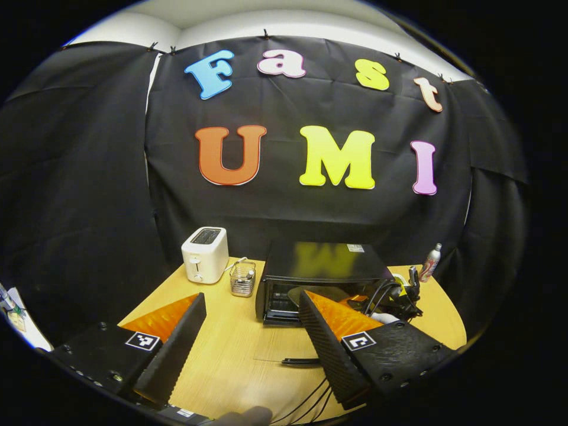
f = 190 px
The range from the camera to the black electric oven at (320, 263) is 0.45 meters.
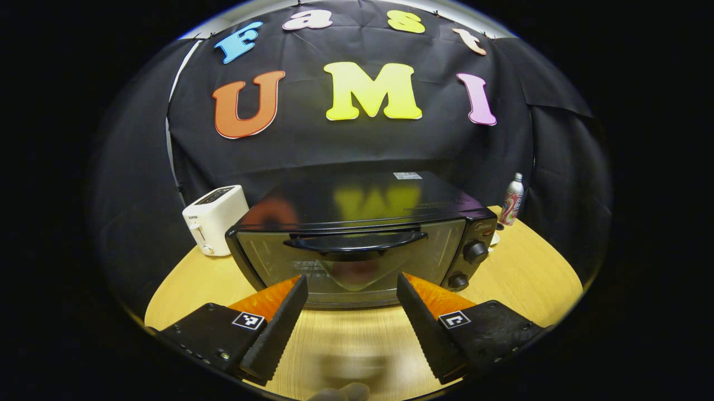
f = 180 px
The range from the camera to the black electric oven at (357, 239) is 0.16 meters.
